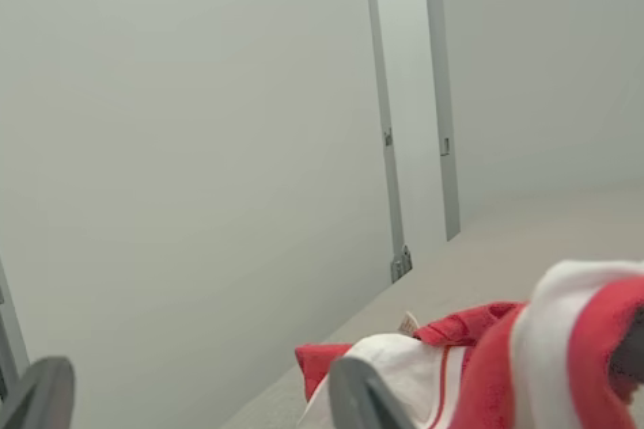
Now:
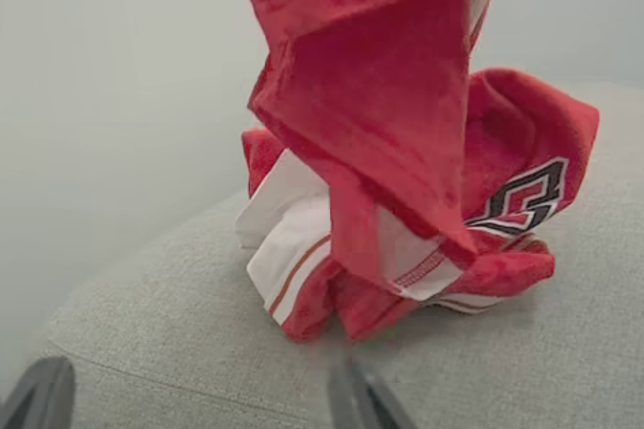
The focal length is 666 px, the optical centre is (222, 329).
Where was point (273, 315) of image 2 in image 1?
out of view
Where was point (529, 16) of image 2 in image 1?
[576, 137]
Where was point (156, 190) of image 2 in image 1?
[237, 341]
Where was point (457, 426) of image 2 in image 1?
out of view
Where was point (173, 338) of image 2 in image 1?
out of view
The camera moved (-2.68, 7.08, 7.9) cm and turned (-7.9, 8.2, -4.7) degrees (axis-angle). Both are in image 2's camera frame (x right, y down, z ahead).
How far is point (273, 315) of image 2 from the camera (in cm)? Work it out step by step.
Same point in image 1: out of view, so can't triangulate
Estimated depth ≈ 36.4 cm
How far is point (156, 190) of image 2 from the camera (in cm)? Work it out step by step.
Same point in image 1: (237, 341)
Lens distortion: small
Without the rotation = (237, 341) rotated by (7.9, -8.2, 4.7) degrees = (144, 246)
Parallax in y = 246 - 190 = 56 px
Pixels from centre = 246 - 329 = -83 px
Depth = (focal length · move down - pixels from centre · move ahead) / parallax = (666 · 7.08 - (-83) · 7.9) / 56 = (4715.28 - (-655.7)) / 56 = 5370.98 / 56 = 95.9 cm
